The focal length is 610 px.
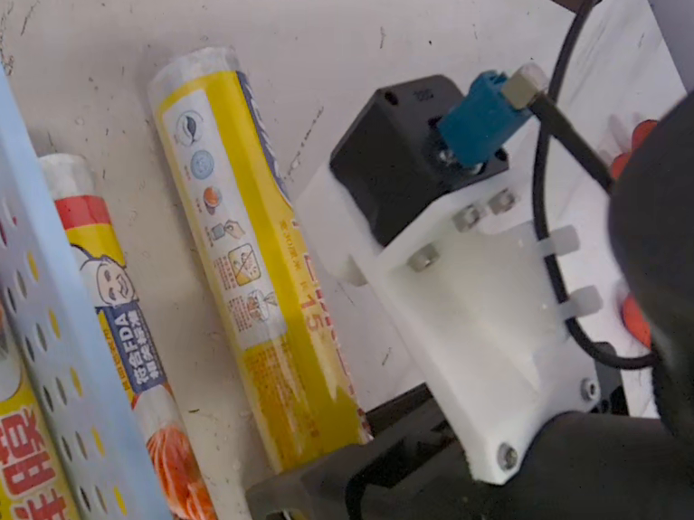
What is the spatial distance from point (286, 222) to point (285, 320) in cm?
3.5

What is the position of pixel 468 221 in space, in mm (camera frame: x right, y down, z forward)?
(30, -9, 173)

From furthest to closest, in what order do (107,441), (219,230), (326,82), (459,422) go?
(326,82), (219,230), (459,422), (107,441)

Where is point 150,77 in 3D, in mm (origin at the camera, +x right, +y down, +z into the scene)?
(-85, -73, 258)

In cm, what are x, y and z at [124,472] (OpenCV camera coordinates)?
(-5.2, 4.7, 13.2)

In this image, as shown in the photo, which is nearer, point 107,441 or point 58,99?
point 107,441

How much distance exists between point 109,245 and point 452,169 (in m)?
0.105

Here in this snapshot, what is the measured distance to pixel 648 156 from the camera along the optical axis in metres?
0.109

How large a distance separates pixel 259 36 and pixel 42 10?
0.331 feet

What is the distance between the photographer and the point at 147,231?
0.237 metres

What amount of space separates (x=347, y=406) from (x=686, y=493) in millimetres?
106

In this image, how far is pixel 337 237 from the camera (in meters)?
0.188

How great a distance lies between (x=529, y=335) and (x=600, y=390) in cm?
3.2

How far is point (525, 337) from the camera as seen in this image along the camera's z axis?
0.180m

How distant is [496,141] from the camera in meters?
0.173

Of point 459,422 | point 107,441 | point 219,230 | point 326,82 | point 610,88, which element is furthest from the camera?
point 610,88

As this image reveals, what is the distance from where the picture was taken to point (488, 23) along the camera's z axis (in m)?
0.409

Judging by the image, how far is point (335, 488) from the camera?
0.167 metres

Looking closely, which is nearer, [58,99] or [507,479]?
[507,479]

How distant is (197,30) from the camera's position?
0.280 meters

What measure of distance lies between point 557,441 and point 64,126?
19.8cm

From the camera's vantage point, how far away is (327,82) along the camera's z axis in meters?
0.318

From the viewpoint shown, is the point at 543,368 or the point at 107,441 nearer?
the point at 107,441
